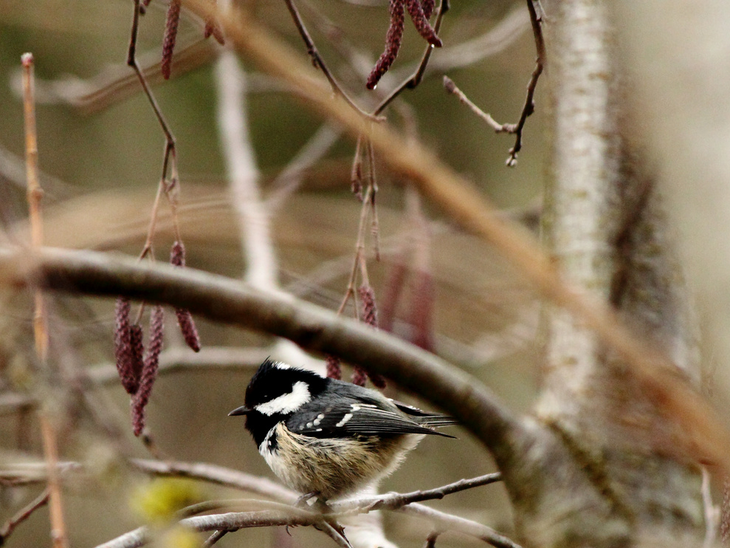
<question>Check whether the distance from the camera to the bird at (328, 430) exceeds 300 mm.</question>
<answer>yep</answer>
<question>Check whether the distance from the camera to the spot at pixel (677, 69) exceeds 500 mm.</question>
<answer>nope</answer>
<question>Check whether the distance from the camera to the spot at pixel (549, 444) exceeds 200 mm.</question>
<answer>yep</answer>
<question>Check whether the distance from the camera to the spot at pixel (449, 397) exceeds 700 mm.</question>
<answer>nope</answer>
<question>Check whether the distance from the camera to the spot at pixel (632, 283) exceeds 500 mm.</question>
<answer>nope</answer>
